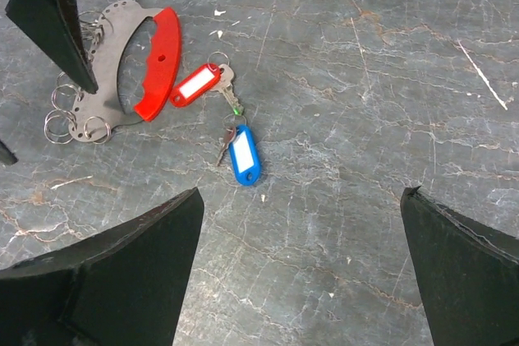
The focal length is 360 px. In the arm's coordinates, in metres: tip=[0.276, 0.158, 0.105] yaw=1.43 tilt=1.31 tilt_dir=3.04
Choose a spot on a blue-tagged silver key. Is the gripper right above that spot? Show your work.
Blue-tagged silver key: at (244, 155)
Going straight down, the gripper lands at: (318, 239)
Error right in the picture ≈ -0.053 m
Error up in the picture ≈ 0.059 m
Picture right, in the arm's axes = (cos(yaw), sin(yaw)) = (cos(1.43), sin(1.43)) = (0.140, 0.990)
Picture up, in the arm's axes = (-sin(yaw), cos(yaw)) = (-0.990, 0.140)
Move = error right × picture right + error up × picture up = -0.053 × (0.140, 0.990) + 0.059 × (-0.990, 0.140) = (-0.066, -0.044) m
New position = tip + move = (0.276, 0.158) + (-0.066, -0.044) = (0.210, 0.114) m
Distance to move = √((-0.066)² + (-0.044)²) = 0.079 m
Lined up (within 0.02 m)? 0.079 ≥ 0.02, so no
